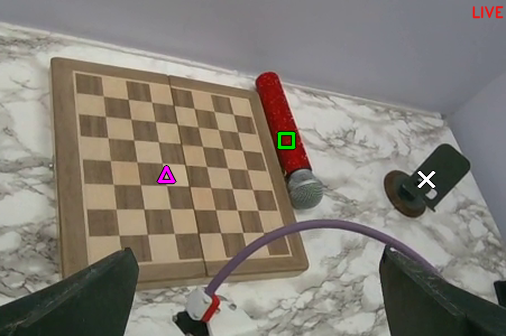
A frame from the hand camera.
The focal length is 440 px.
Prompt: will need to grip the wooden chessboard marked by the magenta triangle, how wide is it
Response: 291 millimeters

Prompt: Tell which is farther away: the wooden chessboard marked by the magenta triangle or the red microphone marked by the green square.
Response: the red microphone

